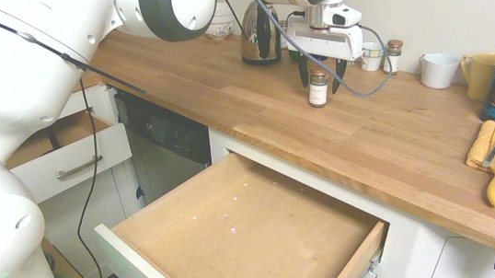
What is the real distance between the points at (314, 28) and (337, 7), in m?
0.068
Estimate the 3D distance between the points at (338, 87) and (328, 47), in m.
0.107
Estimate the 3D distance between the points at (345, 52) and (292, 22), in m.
0.161
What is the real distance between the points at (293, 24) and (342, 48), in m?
0.143
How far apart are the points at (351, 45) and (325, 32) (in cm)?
7.4
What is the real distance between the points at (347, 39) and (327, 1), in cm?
9.4
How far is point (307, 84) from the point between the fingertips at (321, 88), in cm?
4.1
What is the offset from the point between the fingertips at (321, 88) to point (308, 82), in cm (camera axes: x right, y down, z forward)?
-3.1, -2.0, 1.8
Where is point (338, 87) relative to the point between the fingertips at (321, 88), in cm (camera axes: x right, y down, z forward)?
3.5, 0.4, -3.7
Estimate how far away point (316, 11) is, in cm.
80.2
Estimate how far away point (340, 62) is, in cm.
85.3
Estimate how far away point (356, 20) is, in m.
0.791
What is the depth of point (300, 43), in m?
0.897
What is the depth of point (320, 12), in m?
0.799
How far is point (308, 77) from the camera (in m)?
0.949
